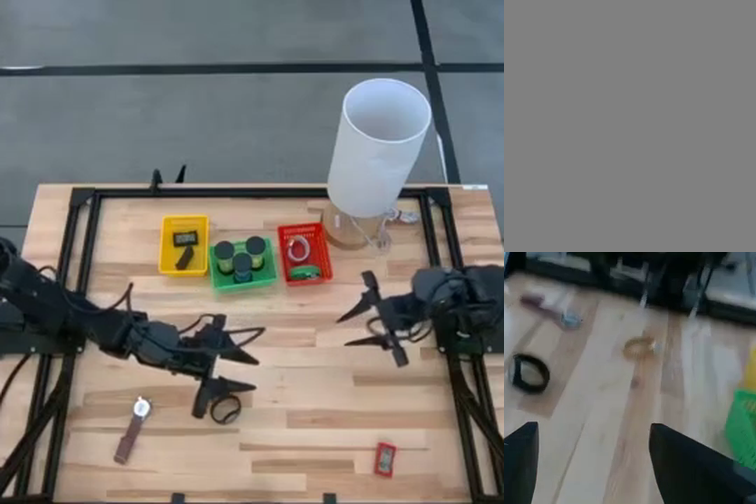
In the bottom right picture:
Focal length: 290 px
Measured in 3D, the distance from the spot at pixel (675, 337) to the spot at pixel (521, 352) is 11.7 in.
The spot at pixel (576, 263) sits 29.5 in from the camera.
The camera sees the spot at pixel (563, 478) at a depth of 12.0 in.
With the spot at pixel (521, 352) set to zero depth, the spot at pixel (682, 310) sits at 9.3 in.
